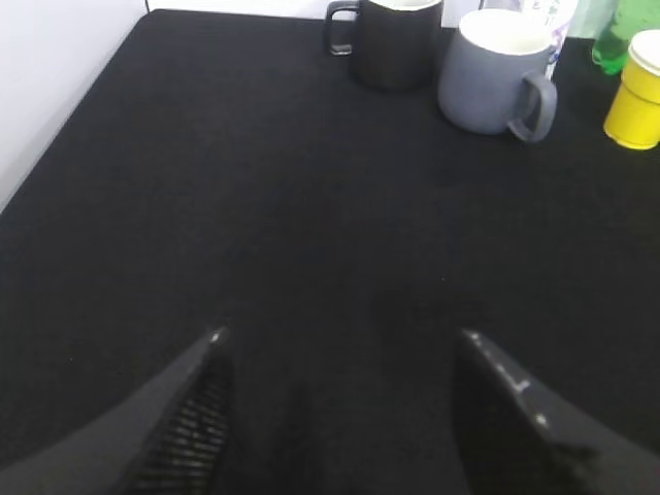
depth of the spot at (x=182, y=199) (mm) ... 394
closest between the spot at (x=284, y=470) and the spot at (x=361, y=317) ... spot at (x=284, y=470)
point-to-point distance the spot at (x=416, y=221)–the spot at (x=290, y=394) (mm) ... 167
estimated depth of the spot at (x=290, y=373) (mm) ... 302
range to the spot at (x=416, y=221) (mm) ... 390
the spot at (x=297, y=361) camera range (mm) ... 307
